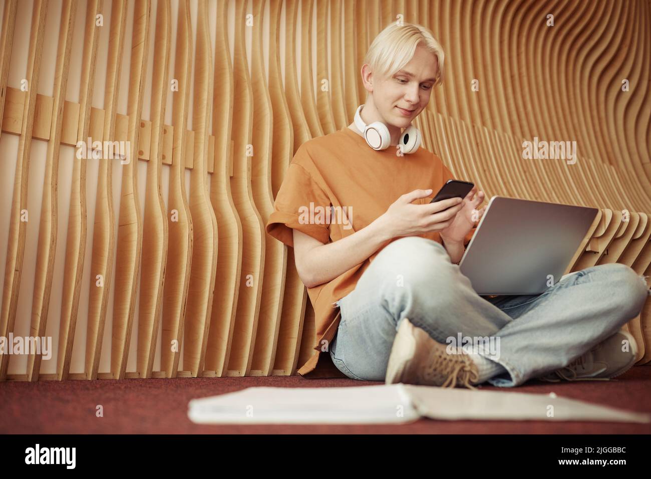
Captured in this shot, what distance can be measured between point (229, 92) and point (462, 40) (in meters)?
1.72

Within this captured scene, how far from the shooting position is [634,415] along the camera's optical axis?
2.66 feet

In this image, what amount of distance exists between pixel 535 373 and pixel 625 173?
274cm

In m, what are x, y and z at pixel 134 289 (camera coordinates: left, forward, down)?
(0.55, 1.64, 0.15)

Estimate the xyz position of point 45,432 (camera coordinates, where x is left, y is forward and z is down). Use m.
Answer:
(0.36, 0.74, 0.25)

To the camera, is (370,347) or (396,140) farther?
(396,140)

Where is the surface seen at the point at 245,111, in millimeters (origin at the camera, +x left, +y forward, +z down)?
(289, 2041, -460)

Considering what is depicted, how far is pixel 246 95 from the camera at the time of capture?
2053 mm

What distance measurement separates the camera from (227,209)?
1.87 metres

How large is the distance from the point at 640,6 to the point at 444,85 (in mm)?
2030

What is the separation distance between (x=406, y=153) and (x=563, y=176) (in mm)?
1869

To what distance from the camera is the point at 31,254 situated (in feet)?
5.05

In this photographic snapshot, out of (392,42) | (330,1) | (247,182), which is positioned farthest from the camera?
(330,1)

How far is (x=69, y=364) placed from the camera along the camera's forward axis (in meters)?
1.54

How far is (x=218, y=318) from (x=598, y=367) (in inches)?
43.8

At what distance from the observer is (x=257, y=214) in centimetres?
188

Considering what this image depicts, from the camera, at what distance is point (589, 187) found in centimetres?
322

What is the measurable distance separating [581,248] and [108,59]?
202 centimetres

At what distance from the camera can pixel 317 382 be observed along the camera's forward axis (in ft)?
4.93

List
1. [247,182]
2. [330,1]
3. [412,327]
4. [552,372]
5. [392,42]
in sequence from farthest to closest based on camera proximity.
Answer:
[330,1], [247,182], [392,42], [552,372], [412,327]

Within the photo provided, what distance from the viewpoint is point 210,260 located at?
178cm

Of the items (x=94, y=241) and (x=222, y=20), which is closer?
(x=94, y=241)

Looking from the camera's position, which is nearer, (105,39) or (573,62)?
(105,39)
